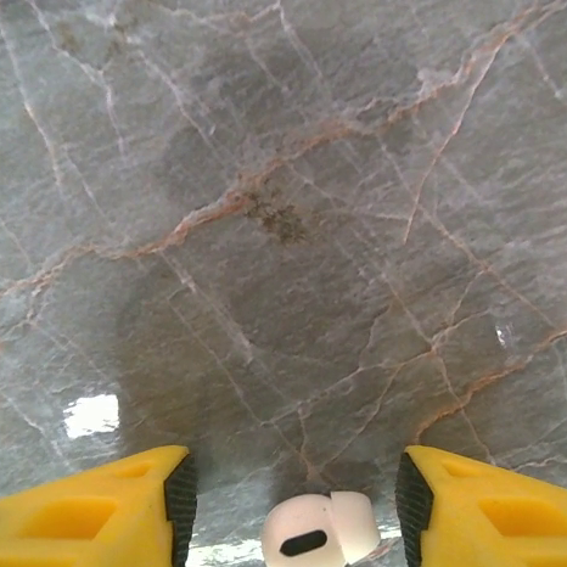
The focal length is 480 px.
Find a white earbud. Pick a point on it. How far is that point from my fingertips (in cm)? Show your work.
Where the fingertips would meet: pixel (297, 466), depth ≈ 9.3 cm
White earbud: pixel (313, 534), depth ≈ 8.4 cm
Forward = object depth - fingertip depth = 8.4 - 9.3 = -0.9 cm
Right of the fingertips ≈ 0.3 cm
Down from the fingertips ≈ 0.9 cm
Total distance = √(forward² + right² + down²) = √((-0.9)² + 0.3² + 0.9²) = 1.3 cm
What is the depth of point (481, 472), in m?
0.076
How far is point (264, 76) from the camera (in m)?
0.069
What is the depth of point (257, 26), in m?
0.067
